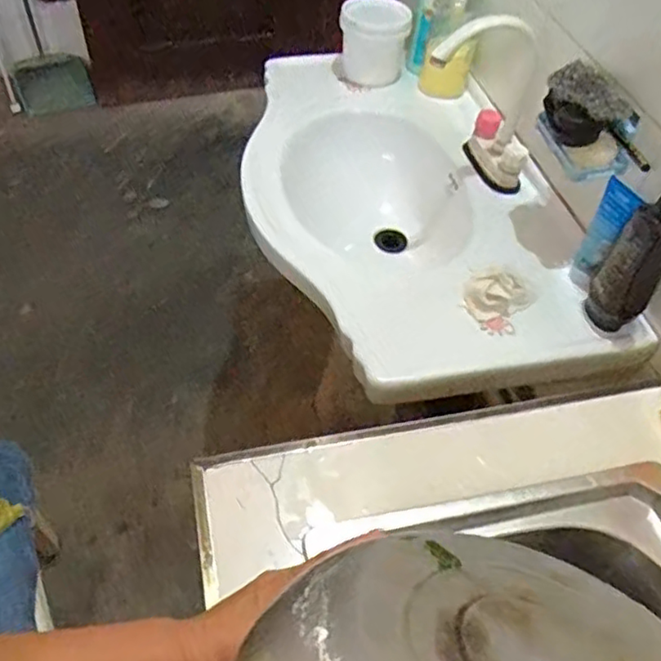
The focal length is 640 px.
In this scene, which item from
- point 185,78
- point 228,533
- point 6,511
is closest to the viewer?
point 228,533

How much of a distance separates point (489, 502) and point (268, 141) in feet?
2.336

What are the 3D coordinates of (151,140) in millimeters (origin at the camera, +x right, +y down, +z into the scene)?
(-662, -701, 2368)

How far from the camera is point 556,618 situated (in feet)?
1.103

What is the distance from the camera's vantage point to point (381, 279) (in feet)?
3.564

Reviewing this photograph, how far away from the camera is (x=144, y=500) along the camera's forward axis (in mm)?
1417

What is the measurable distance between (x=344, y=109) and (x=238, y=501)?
0.761 metres

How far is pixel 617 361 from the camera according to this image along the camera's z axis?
85.2 cm

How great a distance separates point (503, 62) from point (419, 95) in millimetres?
160

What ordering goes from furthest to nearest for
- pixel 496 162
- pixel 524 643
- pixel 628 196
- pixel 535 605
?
1. pixel 496 162
2. pixel 628 196
3. pixel 535 605
4. pixel 524 643

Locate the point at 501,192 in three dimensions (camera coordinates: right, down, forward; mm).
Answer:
(277, -225, 1044)

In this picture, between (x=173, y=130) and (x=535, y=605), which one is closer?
(x=535, y=605)

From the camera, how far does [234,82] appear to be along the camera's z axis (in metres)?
2.431

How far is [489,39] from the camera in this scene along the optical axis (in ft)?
3.779

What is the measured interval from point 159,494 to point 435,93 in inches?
39.97

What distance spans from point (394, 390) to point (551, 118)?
413 mm

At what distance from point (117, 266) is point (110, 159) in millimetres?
631

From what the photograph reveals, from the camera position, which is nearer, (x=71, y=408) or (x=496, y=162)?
(x=496, y=162)

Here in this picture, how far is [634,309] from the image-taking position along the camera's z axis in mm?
801

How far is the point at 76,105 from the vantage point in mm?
2416

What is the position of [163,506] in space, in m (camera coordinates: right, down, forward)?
(-0.363, 0.382, 1.405)

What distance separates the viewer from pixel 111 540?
136.8 cm

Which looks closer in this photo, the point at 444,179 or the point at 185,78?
the point at 444,179
